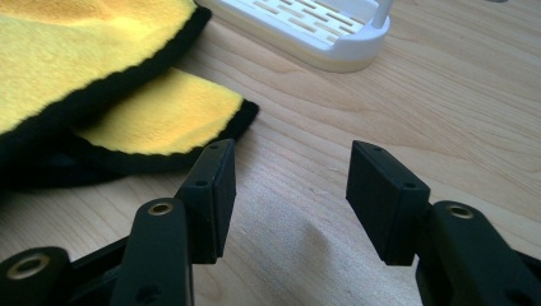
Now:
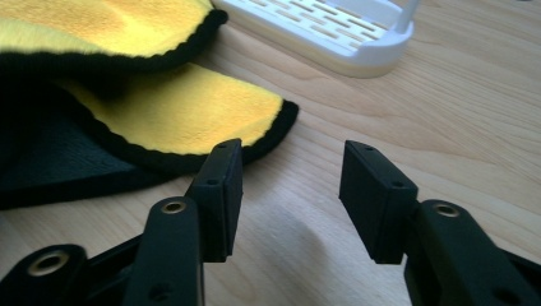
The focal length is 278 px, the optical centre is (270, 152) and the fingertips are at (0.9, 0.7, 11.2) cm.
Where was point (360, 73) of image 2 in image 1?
[337, 67]
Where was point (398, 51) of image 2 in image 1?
[375, 46]
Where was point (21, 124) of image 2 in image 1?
out of view
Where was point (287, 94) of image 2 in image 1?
[262, 88]
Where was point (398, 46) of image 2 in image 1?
[375, 41]
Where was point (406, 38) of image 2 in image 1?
[382, 33]
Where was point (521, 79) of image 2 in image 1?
[492, 77]
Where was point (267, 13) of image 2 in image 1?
[245, 5]
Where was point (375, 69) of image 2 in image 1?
[352, 64]
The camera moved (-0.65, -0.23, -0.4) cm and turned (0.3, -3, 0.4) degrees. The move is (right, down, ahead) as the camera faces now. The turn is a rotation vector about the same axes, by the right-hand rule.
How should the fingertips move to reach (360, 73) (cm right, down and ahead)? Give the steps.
Match in image 1: (337, 67)
Lens distortion: small
With the camera's turn undone = (337, 67) rotated by (-0.3, 3, -0.4) degrees = (352, 67)
Shift in x = 352 − 360 = -8 px, too small to triangulate
Depth ≈ 18.3 cm
Right of the camera = (x − centre x) × depth / focal length = (360 − 270) × 18.3 / 278 = 5.9 cm
Down from the camera = (y − centre y) × depth / focal length = (73 − 152) × 18.3 / 278 = -5.2 cm
From the fingertips = (right, down, depth) − fingertips = (5.9, -5.2, 18.3) − (0.9, 0.7, 11.2) = (5.0, -5.9, 7.1) cm
Between the fingers? no
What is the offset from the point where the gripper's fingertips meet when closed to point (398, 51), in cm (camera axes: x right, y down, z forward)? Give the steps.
Match in image 1: (375, 46)
Lens distortion: small
With the camera's turn undone = (375, 46) rotated by (-0.3, 3, -0.4) degrees = (391, 45)
Shift in x = 391 − 398 = -7 px, too small to triangulate
Depth ≈ 17.8 cm
Right of the camera = (x − centre x) × depth / focal length = (398 − 270) × 17.8 / 278 = 8.2 cm
Down from the camera = (y − centre y) × depth / focal length = (51 − 152) × 17.8 / 278 = -6.5 cm
From the fingertips = (right, down, depth) − fingertips = (8.2, -6.5, 17.8) − (0.9, 0.7, 11.2) = (7.3, -7.2, 6.6) cm
Between the fingers? no
